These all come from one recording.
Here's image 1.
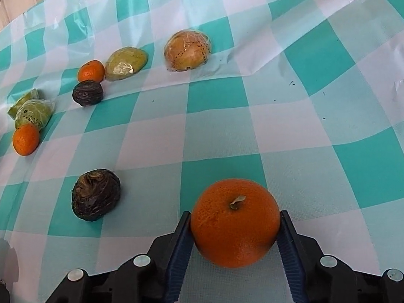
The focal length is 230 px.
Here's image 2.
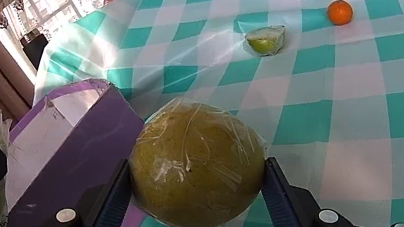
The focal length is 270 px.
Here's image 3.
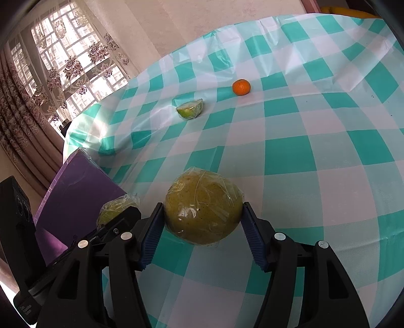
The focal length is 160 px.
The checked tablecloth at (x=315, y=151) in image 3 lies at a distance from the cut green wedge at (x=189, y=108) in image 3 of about 249 millimetres.
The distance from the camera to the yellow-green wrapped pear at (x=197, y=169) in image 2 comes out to 97 millimetres.
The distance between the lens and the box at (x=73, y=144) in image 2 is 193 millimetres.
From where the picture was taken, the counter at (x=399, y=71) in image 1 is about 125 millimetres away.
